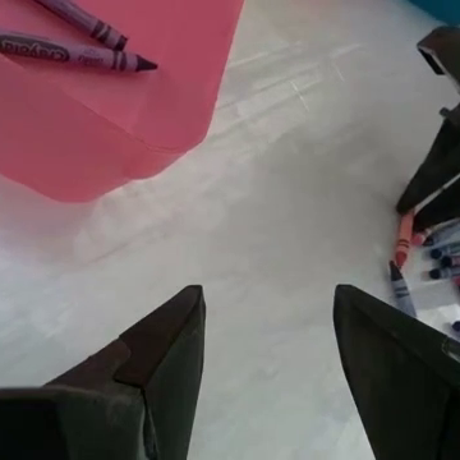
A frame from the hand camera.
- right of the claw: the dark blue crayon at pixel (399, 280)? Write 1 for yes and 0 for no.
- 1
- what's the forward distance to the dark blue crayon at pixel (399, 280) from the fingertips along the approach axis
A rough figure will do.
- 0.16 metres
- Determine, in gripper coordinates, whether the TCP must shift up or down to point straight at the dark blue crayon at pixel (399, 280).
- down
